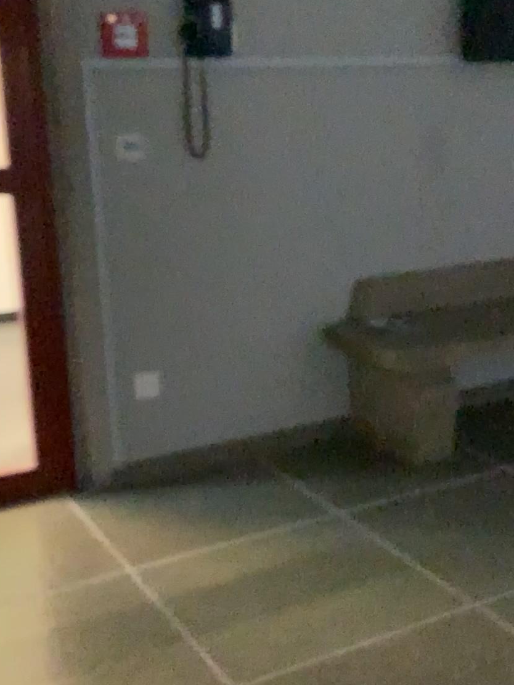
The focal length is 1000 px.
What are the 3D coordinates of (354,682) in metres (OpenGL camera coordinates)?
(0.22, -0.77, -2.27)

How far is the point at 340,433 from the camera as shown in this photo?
3842 mm

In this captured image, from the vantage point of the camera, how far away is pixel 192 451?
3621 mm

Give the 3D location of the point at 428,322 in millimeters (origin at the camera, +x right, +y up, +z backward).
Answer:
(632, 74, -3639)

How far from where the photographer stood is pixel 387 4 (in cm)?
361

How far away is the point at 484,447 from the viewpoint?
367 cm

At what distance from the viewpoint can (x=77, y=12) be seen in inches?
124

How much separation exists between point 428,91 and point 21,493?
82.1 inches

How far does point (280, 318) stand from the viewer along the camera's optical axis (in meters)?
3.69

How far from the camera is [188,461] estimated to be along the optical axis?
11.8 ft

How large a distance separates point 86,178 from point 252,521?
1222 millimetres

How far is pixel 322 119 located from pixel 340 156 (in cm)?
16

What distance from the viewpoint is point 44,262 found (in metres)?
3.30

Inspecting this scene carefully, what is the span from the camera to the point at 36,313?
3312 mm

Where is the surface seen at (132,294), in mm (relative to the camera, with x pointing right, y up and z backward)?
(-419, 162, -3409)

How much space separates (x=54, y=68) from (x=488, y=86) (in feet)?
5.64

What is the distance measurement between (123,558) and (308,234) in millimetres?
1381
